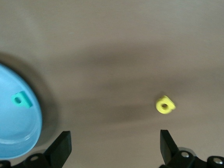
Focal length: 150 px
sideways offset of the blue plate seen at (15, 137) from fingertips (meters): left: 0.202
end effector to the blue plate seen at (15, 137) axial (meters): 0.119
